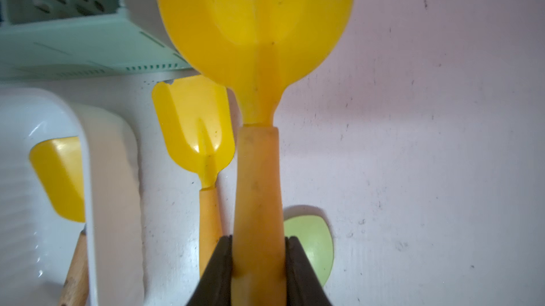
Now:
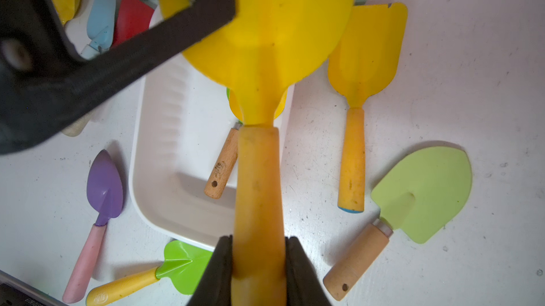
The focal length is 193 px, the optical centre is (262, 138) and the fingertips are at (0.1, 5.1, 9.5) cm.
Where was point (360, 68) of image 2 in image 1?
[205, 140]
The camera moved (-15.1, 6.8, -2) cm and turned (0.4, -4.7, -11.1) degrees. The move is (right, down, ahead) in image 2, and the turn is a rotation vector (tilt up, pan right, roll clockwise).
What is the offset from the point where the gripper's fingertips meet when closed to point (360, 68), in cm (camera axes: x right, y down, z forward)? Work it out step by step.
Match in image 1: (205, 140)
Lens distortion: small
With the camera's turn undone = (205, 140) rotated by (-0.4, 4.7, 11.1) degrees = (222, 132)
Parallax in x = 222 - 360 = -138 px
Pixels from centre = 222 - 262 = -40 px
Depth = (focal length · move right - pixels from centre · move ahead) / parallax = (193 · (-15.1) - (-40) · (-2)) / (-138) = (-2914.3 - 80) / (-138) = -2994.3 / (-138) = 21.7 cm
Right of the camera ≈ 11.0 cm
Down from the camera ≈ -7.4 cm
From the fingertips = (right, down, depth) - fingertips = (11.0, -7.4, 21.7) - (0.1, 5.1, 9.5) = (10.9, -12.5, 12.2) cm
Would closing now pinch that exact spot? no
